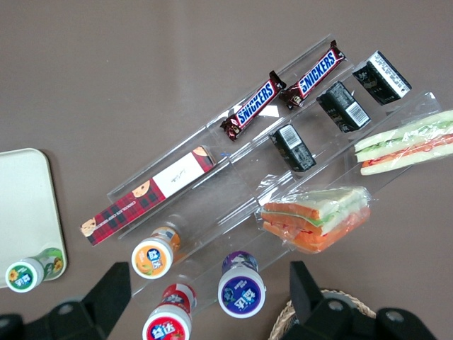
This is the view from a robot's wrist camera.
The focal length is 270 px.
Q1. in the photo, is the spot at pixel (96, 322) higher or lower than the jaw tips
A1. lower

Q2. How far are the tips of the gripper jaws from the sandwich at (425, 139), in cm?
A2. 30 cm

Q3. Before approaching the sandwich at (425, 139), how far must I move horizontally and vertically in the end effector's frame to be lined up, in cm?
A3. 24 cm to the right, 7 cm up

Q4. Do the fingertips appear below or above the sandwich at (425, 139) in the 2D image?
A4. below

